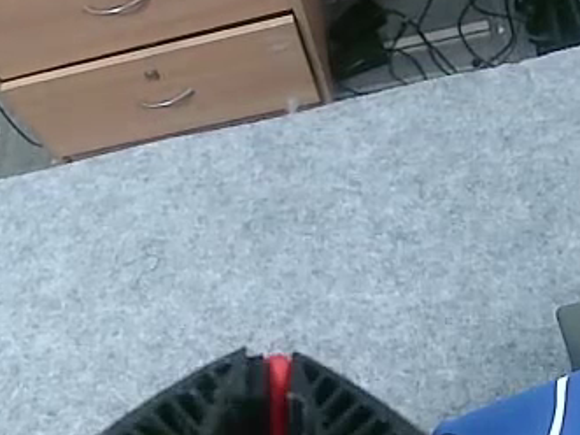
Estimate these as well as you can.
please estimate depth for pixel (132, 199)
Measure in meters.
0.442
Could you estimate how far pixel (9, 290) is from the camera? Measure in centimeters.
43.8
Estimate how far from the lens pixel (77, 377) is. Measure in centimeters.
39.9
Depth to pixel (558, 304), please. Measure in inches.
13.4
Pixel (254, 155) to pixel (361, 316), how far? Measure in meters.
0.113
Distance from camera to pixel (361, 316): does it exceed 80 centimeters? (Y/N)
N
